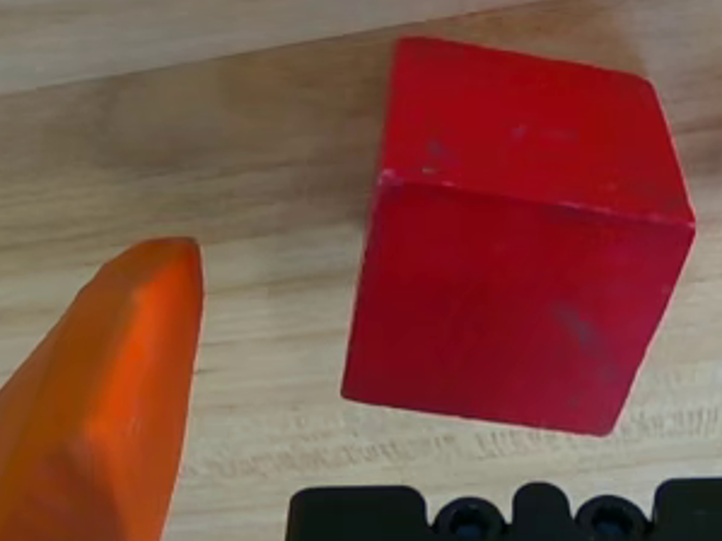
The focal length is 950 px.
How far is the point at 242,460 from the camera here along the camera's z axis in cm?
21.2

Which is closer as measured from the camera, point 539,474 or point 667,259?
point 667,259

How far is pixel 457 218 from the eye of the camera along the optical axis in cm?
11.7

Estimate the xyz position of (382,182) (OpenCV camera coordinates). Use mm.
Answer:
(3, -11, 116)

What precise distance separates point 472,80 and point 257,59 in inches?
1.43

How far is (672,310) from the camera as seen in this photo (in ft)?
0.575

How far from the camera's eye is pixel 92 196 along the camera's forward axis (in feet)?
0.561

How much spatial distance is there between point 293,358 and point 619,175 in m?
0.090

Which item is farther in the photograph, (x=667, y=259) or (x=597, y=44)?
(x=597, y=44)

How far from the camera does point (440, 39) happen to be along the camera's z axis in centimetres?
14.5

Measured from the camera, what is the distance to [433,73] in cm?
13.6

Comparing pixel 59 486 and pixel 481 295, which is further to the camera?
pixel 481 295

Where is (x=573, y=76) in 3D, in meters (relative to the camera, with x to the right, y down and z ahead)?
(0.032, -0.030, 0.142)

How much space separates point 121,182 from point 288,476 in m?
0.081

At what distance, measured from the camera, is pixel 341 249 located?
17.4 centimetres

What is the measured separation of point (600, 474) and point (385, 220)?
11.2 cm

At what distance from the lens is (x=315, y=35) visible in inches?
5.80
